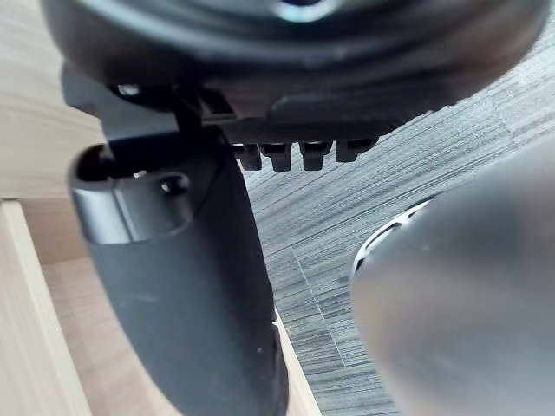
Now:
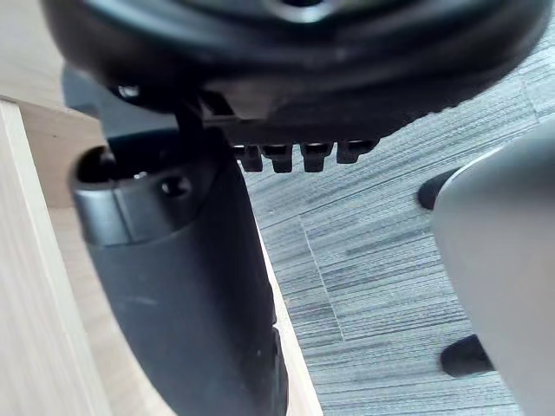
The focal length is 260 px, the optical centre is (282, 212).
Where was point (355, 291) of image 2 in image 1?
[351, 317]
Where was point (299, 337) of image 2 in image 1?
[302, 364]
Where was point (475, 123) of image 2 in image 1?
[449, 148]
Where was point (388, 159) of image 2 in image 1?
[369, 188]
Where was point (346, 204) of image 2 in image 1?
[334, 233]
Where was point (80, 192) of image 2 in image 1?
on the gripper
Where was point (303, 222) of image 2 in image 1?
[296, 252]
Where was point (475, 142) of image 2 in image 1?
[451, 166]
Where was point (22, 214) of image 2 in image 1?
[26, 292]
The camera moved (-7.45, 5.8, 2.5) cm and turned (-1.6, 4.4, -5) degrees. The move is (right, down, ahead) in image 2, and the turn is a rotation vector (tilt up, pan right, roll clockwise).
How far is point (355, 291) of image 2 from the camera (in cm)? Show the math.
In image 1: (351, 317)
Lens distortion: small
Corrected for the turn = (351, 317) rotated by (1.6, -4.4, 5) degrees = (321, 312)
Shift in x = 321 - 355 = -34 px
Pixels from centre = 321 - 282 = 39 px
Depth = (focal length × move right - pixels from centre × move ahead) / shift = (260 × (-7.45) - 39 × 2.5) / (-34) = (-1937 - 97.5) / (-34) = -2034.5 / (-34) = 59.8 cm
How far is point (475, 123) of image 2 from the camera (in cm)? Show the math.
In image 1: (449, 148)
Lens distortion: small
Corrected for the turn = (449, 148) rotated by (1.6, -4.4, 5) degrees = (428, 157)
Shift in x = 428 - 475 = -47 px
Pixels from centre = 428 - 282 = 146 px
Depth = (focal length × move right - pixels from centre × move ahead) / shift = (260 × (-7.45) - 146 × 2.5) / (-47) = (-1937 - 365) / (-47) = -2302 / (-47) = 49.0 cm
